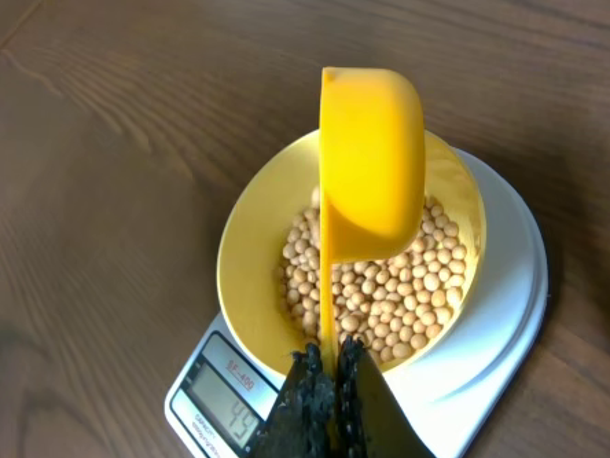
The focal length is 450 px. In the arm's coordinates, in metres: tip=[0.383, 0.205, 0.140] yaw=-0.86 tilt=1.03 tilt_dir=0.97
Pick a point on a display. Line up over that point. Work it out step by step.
Display: at (224, 409)
Spot straight below the gripper: (431, 446)
Error right in the picture ≈ -0.114 m
Error up in the picture ≈ 0.023 m
Picture right, in the arm's axes = (cos(yaw), sin(yaw)) = (cos(-0.86), sin(-0.86)) = (0.652, -0.758)
Picture up, in the arm's axes = (-sin(yaw), cos(yaw)) = (0.758, 0.652)
Move = error right × picture right + error up × picture up = -0.114 × (0.652, -0.758) + 0.023 × (0.758, 0.652) = (-0.057, 0.101) m
Goal = tip + move = (0.383, 0.205) + (-0.057, 0.101) = (0.326, 0.306) m
Distance to move = √((-0.057)² + 0.101²) = 0.116 m
Lined up before moving (within 0.02 m)? 0.116 ≥ 0.02, so no
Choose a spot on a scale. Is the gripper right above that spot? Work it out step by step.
Scale: at (448, 388)
Spot straight below the gripper: (431, 446)
Error right in the picture ≈ 0.012 m
Error up in the picture ≈ 0.021 m
Picture right, in the arm's axes = (cos(yaw), sin(yaw)) = (cos(-0.86), sin(-0.86)) = (0.652, -0.758)
Picture up, in the arm's axes = (-sin(yaw), cos(yaw)) = (0.758, 0.652)
Move = error right × picture right + error up × picture up = 0.012 × (0.652, -0.758) + 0.021 × (0.758, 0.652) = (0.024, 0.005) m
Goal = tip + move = (0.383, 0.205) + (0.024, 0.005) = (0.407, 0.210) m
Distance to move = √(0.024² + 0.005²) = 0.025 m
Lined up (within 0.02 m)? 0.025 ≥ 0.02, so no
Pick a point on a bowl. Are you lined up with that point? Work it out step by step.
Bowl: at (274, 198)
Spot straight below the gripper: (431, 446)
Error right in the picture ≈ -0.056 m
Error up in the picture ≈ 0.110 m
Picture right, in the arm's axes = (cos(yaw), sin(yaw)) = (cos(-0.86), sin(-0.86)) = (0.652, -0.758)
Picture up, in the arm's axes = (-sin(yaw), cos(yaw)) = (0.758, 0.652)
Move = error right × picture right + error up × picture up = -0.056 × (0.652, -0.758) + 0.110 × (0.758, 0.652) = (0.047, 0.114) m
Goal = tip + move = (0.383, 0.205) + (0.047, 0.114) = (0.430, 0.319) m
Distance to move = √(0.047² + 0.114²) = 0.123 m
Lined up (within 0.02 m)? 0.123 ≥ 0.02, so no
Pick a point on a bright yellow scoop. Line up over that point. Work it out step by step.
Bright yellow scoop: at (371, 154)
Spot straight below the gripper: (431, 446)
Error right in the picture ≈ 0.016 m (as if seen from straight overhead; perspective puts the point's pixel left of the landing spot)
Error up in the picture ≈ 0.054 m
Picture right, in the arm's axes = (cos(yaw), sin(yaw)) = (cos(-0.86), sin(-0.86)) = (0.652, -0.758)
Picture up, in the arm's axes = (-sin(yaw), cos(yaw)) = (0.758, 0.652)
Move = error right × picture right + error up × picture up = 0.016 × (0.652, -0.758) + 0.054 × (0.758, 0.652) = (0.051, 0.023) m
Goal = tip + move = (0.383, 0.205) + (0.051, 0.023) = (0.434, 0.228) m
Distance to move = √(0.051² + 0.023²) = 0.056 m
Lined up before moving (within 0.02 m)? 0.056 ≥ 0.02, so no
